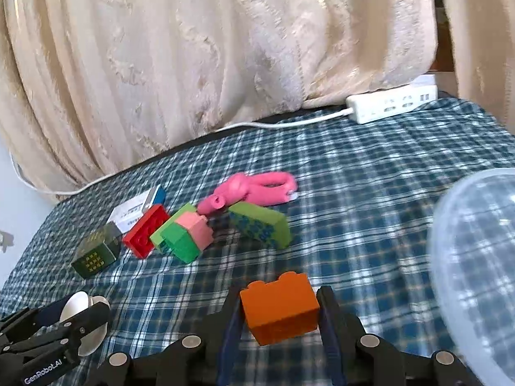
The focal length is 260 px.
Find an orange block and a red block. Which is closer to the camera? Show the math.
Orange block: at (282, 310), depth ≈ 10.2 cm
Red block: at (135, 239), depth ≈ 26.0 cm
Comparison: 10.2 < 26.0
Closer: orange block
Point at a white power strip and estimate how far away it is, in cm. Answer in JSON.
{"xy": [379, 105], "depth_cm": 36.4}
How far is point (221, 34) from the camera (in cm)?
36.1
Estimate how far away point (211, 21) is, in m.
0.342
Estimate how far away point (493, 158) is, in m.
0.236
